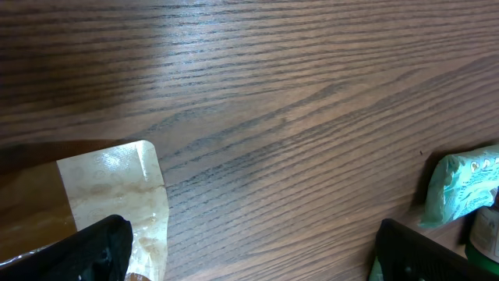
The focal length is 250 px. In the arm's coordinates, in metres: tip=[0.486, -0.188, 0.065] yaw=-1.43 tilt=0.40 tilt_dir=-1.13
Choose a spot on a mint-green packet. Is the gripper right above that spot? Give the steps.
Mint-green packet: pixel (465, 178)
Where the gripper would land: (206, 160)
Offset right in the image ≈ 0.227 m
Offset up in the image ≈ -0.042 m
Image right, in the arm's axes = (cos(yaw), sin(yaw)) = (cos(-1.43), sin(-1.43)) = (0.140, -0.990)
Image up, in the arm's axes = (-sin(yaw), cos(yaw)) = (0.990, 0.140)
Move = offset right * image right + offset up * image up = 0.227 * (0.140, -0.990) + (-0.042) * (0.990, 0.140) = (-0.010, -0.231) m
Goal = tip + move = (0.486, -0.188) + (-0.010, -0.231) = (0.476, -0.419) m
Distance to move = sqrt((-0.010)^2 + (-0.231)^2) = 0.231 m
Lined up (within 0.02 m)? 0.231 >= 0.02, so no
